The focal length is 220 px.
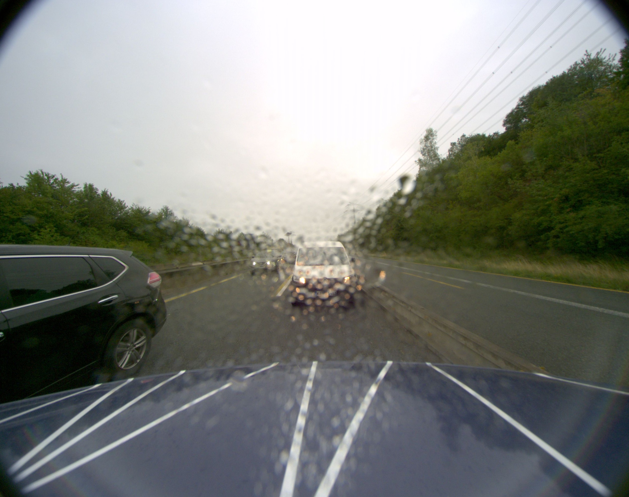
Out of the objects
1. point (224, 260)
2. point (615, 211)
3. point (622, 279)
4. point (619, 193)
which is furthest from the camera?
point (224, 260)

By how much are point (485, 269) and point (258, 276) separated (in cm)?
1325

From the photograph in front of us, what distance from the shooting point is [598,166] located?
1131 centimetres

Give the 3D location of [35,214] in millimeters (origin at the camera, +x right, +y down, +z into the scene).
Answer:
(-32716, -4300, 25764)

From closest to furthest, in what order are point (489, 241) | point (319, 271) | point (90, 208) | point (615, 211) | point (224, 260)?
point (319, 271) < point (615, 211) < point (489, 241) < point (90, 208) < point (224, 260)

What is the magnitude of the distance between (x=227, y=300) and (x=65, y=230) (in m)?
34.5

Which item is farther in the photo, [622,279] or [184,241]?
[184,241]

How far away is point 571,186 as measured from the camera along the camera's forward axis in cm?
1155

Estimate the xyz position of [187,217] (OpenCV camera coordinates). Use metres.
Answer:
(-33.26, -8.72, 57.36)

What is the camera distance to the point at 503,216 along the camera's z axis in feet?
52.1

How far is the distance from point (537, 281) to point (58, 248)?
130ft

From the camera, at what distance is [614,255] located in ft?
31.1

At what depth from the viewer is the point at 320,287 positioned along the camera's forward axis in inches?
207

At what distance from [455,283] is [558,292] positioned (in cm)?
298

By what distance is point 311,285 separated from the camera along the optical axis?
5.45m

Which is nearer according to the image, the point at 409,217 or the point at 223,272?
the point at 223,272

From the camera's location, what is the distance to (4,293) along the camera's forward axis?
278 centimetres

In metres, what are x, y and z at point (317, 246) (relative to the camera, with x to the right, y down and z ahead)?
(0.04, -0.15, 7.35)

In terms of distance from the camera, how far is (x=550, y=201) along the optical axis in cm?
1200

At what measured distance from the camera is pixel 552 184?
14.3m

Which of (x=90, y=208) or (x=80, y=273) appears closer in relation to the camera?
(x=80, y=273)

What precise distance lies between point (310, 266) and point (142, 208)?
52025mm

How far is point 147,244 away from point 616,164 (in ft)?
176
